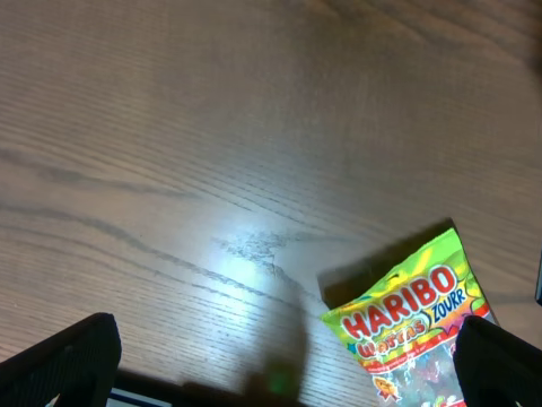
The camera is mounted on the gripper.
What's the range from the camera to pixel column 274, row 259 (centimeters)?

34.8

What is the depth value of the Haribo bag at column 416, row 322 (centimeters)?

32.0

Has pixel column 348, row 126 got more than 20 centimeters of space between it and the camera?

yep

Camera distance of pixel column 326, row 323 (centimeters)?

33.9

